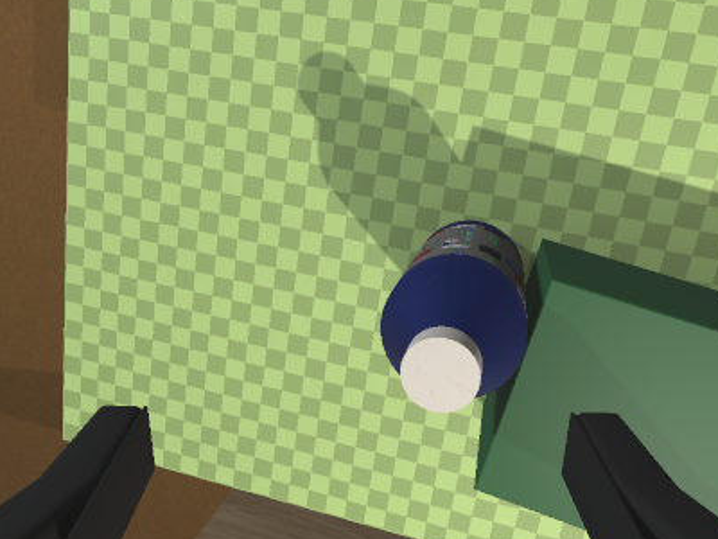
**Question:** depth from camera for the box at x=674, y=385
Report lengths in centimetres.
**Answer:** 28.1 cm.

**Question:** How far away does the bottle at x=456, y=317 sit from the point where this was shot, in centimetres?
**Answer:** 25.4 cm.

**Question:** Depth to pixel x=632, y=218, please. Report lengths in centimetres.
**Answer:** 36.2 cm.

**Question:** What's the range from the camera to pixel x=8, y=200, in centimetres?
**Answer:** 134.9 cm.

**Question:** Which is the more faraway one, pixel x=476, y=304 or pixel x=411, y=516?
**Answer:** Pixel x=411, y=516.

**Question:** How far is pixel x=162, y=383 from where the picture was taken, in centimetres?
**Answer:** 46.1 cm.

